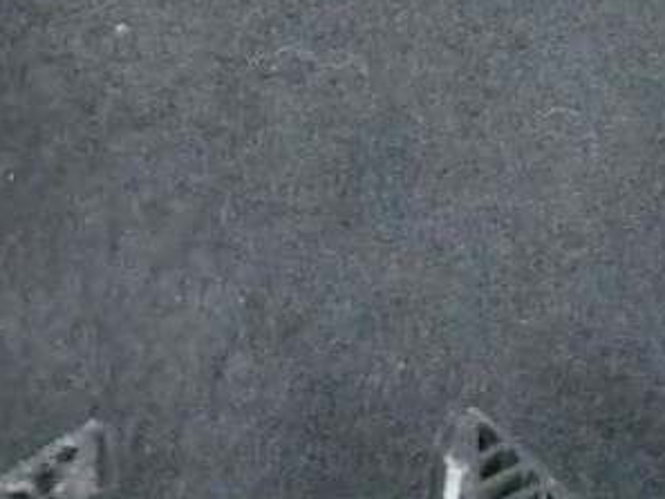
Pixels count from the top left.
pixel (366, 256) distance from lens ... 18.8 cm.
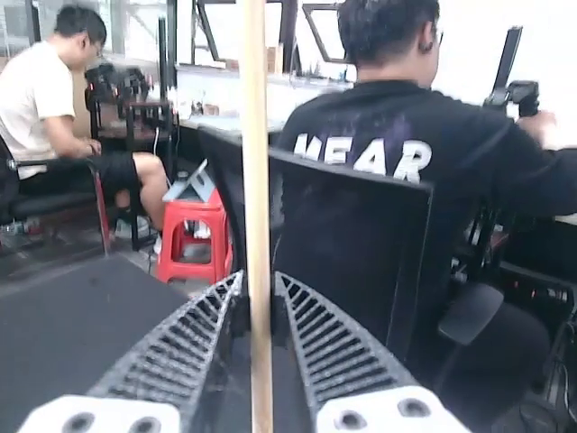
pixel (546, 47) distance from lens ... 162.5 cm.
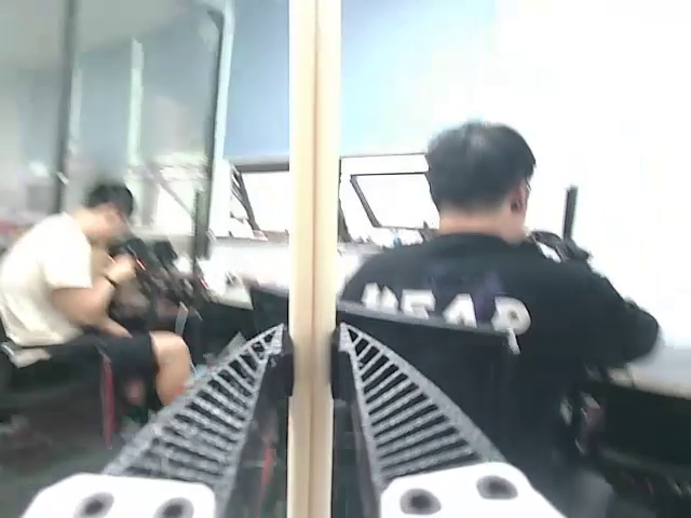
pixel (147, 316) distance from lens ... 203.7 cm.
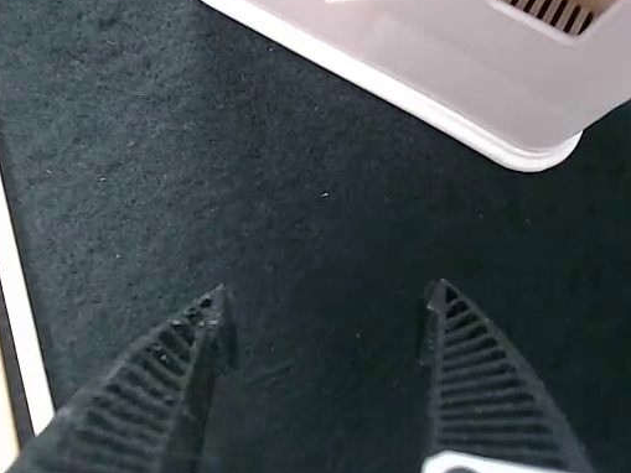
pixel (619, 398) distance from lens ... 17.2 cm.
